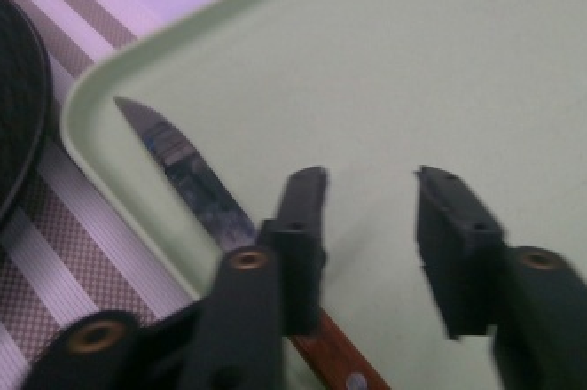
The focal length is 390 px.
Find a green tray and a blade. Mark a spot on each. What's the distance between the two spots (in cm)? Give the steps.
Green tray: at (513, 77), depth: about 18.7 cm
Blade: at (220, 215), depth: about 14.0 cm
Difference in the image plane: about 14.3 cm
Depth difference = 18.7 - 14.0 = 4.7 cm
Distance = sqrt(difference in the image plane^2 + depth difference^2) = sqrt(14.3^2 + 4.7^2) = 15.1 cm
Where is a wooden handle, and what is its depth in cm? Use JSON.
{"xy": [336, 360], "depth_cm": 11.5}
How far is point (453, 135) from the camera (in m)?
0.168
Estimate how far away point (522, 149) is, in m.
0.167
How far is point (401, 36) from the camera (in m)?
0.195
